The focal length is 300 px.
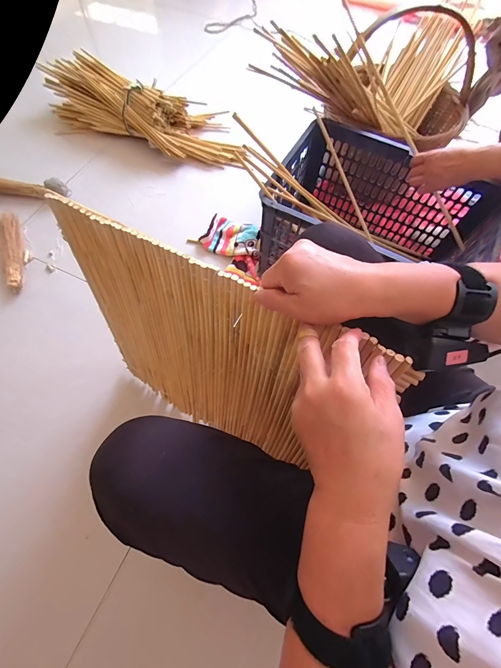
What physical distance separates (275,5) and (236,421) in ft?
6.035

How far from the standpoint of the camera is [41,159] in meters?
1.108

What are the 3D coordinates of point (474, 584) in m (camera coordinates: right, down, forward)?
(0.133, 0.149, 0.179)

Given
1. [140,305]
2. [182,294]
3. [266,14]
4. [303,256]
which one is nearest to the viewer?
[303,256]

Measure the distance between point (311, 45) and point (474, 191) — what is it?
1.038 meters

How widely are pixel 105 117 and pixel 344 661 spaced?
1391 mm

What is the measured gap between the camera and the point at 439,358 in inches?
10.76

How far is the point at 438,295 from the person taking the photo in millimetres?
256

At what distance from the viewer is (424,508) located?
0.255m

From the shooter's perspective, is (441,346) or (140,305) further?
(140,305)

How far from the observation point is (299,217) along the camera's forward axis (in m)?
0.615

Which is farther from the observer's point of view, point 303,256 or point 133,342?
point 133,342

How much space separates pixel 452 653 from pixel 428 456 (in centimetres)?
14.2

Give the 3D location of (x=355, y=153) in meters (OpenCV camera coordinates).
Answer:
(0.263, -0.452, 0.753)

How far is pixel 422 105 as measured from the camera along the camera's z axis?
2.857 ft

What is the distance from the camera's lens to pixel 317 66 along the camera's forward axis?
0.645 meters

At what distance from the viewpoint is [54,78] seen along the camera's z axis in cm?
105.8

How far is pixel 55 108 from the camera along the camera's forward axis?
108.5 centimetres

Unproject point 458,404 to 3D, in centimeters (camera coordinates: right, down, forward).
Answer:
(26.1, 8.9, 37.7)

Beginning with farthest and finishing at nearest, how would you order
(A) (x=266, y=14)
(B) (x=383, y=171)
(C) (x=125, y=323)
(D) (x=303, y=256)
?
(A) (x=266, y=14), (B) (x=383, y=171), (C) (x=125, y=323), (D) (x=303, y=256)

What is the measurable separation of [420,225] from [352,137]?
0.996 feet

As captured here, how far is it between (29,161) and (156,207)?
1.782 ft

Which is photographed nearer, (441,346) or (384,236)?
(441,346)
